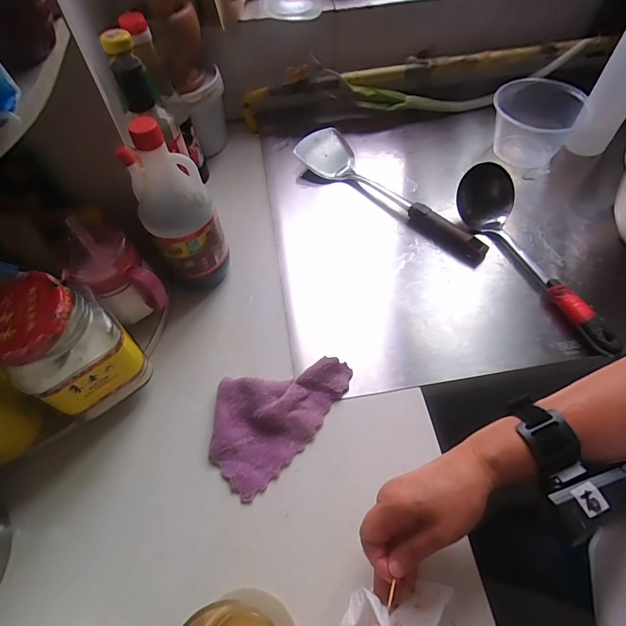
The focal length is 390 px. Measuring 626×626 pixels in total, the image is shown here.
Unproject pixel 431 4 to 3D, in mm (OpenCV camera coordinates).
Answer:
(198, -513, 650)

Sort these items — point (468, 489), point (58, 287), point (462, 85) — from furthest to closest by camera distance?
point (462, 85)
point (58, 287)
point (468, 489)

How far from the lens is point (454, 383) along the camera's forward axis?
456 millimetres

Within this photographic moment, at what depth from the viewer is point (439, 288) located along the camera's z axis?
527 mm

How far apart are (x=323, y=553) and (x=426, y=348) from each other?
250 mm

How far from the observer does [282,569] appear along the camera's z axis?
359 mm

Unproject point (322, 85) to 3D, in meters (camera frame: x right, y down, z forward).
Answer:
(0.016, -0.395, 0.677)

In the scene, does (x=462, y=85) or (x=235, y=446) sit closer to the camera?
(x=235, y=446)

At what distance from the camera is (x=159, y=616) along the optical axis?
346mm

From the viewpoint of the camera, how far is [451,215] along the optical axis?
59.9 centimetres

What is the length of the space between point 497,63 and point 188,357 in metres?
0.74

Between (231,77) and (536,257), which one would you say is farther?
(231,77)

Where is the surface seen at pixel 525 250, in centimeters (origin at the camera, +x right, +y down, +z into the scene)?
(30.0, -8.8, 55.2)

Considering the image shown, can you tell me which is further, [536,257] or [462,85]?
[462,85]

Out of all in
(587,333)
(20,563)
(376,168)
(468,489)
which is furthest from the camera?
(376,168)

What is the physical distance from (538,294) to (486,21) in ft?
1.65

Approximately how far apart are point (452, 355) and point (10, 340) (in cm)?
44.6

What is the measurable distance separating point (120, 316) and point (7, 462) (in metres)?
0.19

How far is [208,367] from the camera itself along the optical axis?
0.49 metres

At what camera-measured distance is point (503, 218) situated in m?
0.57

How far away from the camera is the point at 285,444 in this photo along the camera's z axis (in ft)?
1.38

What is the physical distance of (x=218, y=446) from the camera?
414 mm

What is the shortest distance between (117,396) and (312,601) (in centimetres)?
28.4
